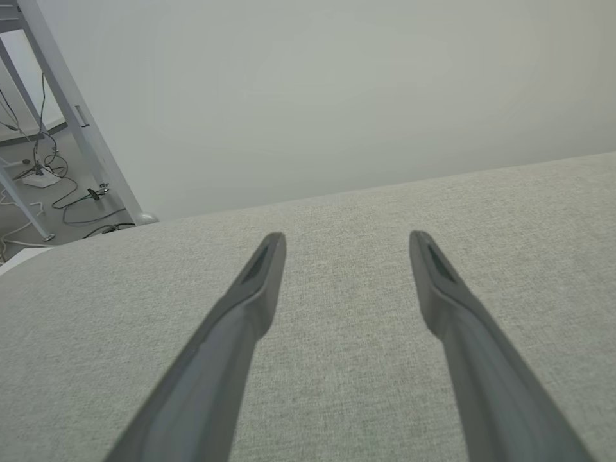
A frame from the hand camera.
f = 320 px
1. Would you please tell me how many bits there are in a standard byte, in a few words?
Eight bits
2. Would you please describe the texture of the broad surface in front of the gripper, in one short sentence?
It has a fine, speckled grey texture that looks like fabric.
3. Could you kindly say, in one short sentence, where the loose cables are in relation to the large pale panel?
The loose cables are to the left of the large pale panel.
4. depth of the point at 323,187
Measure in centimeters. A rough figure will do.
59
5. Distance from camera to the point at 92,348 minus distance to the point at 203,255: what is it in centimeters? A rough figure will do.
-7
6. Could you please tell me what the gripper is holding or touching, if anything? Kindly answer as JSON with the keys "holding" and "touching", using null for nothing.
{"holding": null, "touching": null}
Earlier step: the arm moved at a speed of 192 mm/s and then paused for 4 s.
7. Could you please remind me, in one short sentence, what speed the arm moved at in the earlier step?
The arm moved at 192 mm/s.
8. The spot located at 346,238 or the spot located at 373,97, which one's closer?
spot located at 346,238
